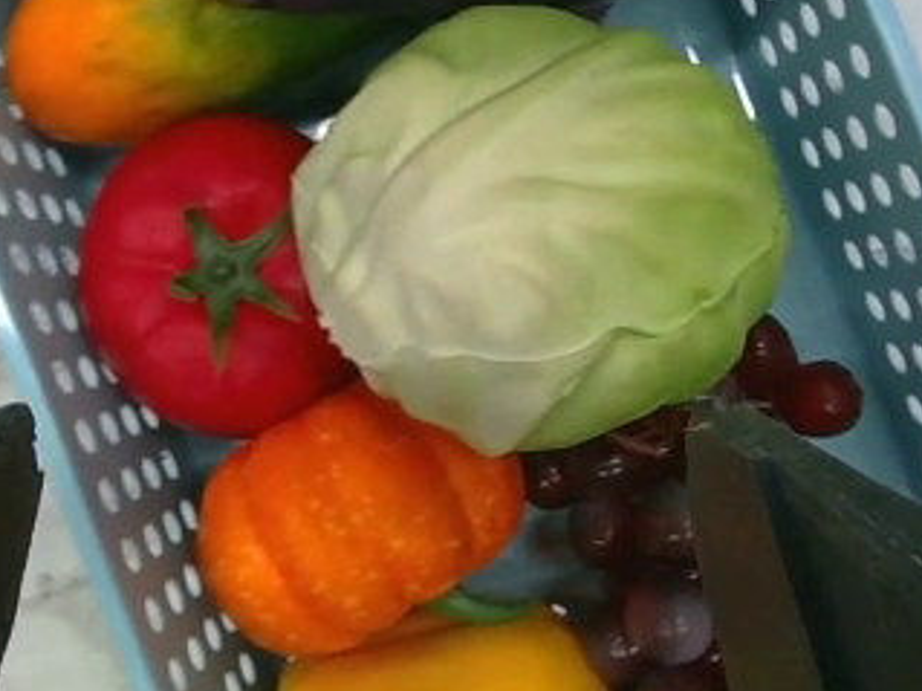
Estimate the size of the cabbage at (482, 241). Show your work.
True size ≈ 9.1 cm
Edge pixels: (319, 305), (758, 136)
Size in pixels = √((758 - 319)² + (305 - 136)²) = 470 px
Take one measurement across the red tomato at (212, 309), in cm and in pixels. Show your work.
True size ≈ 7.7 cm
Edge pixels: (177, 124), (236, 434)
Size in pixels = √((236 - 177)² + (434 - 124)²) = 316 px
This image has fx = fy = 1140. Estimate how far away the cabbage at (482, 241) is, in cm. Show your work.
Depth = focal length · true size / size in pixels = 1140 · 9.1 / 470 = 22.1 cm
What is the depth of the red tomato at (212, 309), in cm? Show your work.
Depth = focal length · true size / size in pixels = 1140 · 7.7 / 316 = 27.8 cm
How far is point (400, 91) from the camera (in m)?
0.218
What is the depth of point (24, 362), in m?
0.251
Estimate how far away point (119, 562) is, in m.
0.254
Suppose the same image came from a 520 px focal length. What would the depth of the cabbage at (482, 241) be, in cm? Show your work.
Depth = focal length · true size / size in pixels = 520 · 9.1 / 470 = 10.1 cm
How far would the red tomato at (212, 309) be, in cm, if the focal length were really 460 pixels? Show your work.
Depth = focal length · true size / size in pixels = 460 · 7.7 / 316 = 11.2 cm
